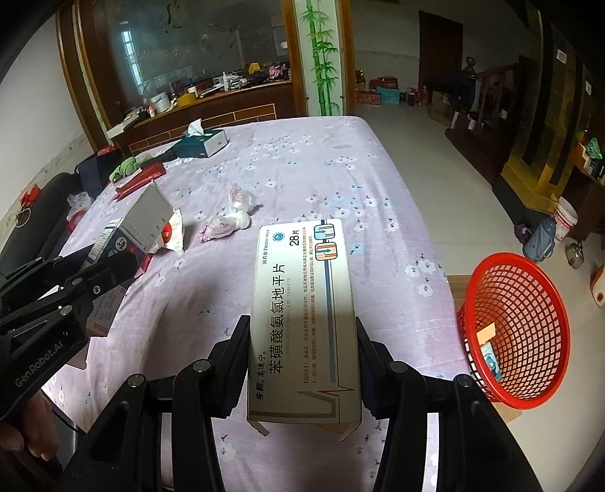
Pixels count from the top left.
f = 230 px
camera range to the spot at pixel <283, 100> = 93 cm
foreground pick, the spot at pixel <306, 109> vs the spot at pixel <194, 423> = the spot at pixel <194, 423>
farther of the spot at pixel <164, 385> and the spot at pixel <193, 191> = the spot at pixel <193, 191>
